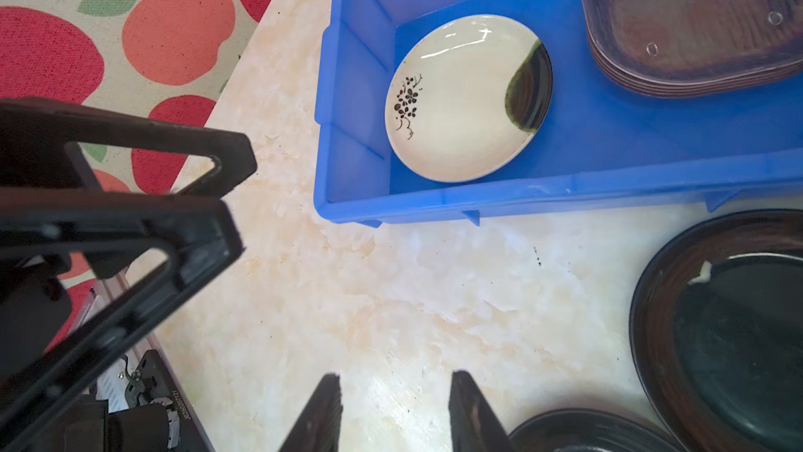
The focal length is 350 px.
Carrying the cream plate at pixel (469, 97) to the black plate at pixel (757, 344) means a horizontal move to the right in the frame.
The answer for where the cream plate at pixel (469, 97) is vertically in the image relative to the black plate at pixel (757, 344) is up.
toward the cream plate at pixel (469, 97), the camera-relative depth direction for the black plate at pixel (757, 344): farther
